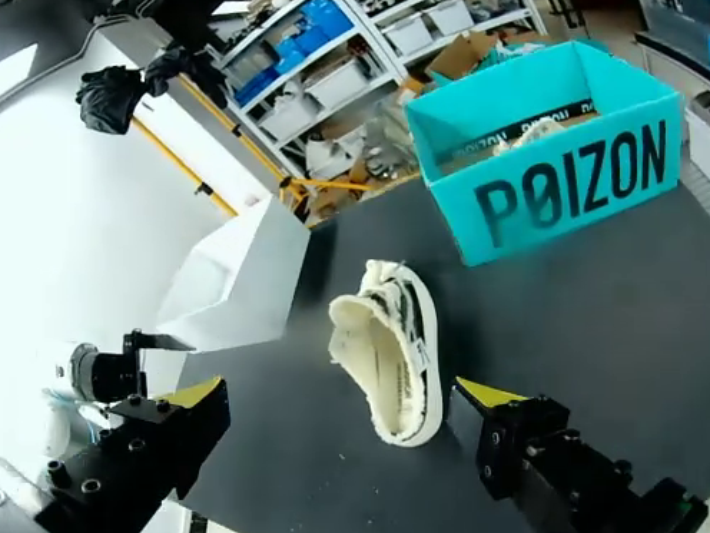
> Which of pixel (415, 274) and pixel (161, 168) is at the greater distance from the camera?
pixel (161, 168)
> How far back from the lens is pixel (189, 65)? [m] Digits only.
1.44
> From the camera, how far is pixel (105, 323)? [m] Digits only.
1.15
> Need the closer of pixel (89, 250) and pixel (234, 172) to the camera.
pixel (89, 250)
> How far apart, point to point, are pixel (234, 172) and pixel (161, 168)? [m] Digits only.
0.60
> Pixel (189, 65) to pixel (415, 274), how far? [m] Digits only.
2.05
